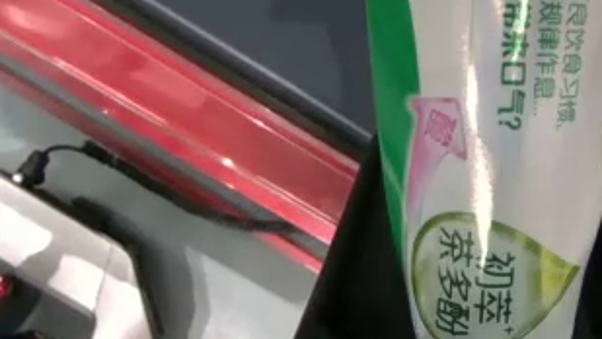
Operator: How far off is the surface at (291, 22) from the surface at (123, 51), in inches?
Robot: 2.3 in
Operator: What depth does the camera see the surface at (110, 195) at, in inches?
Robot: 42.6 in
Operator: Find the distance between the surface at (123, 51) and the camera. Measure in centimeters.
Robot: 23.4 cm
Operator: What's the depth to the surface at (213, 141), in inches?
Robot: 9.3 in
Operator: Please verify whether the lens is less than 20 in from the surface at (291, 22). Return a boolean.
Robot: true
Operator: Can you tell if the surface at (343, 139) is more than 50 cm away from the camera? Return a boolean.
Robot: false
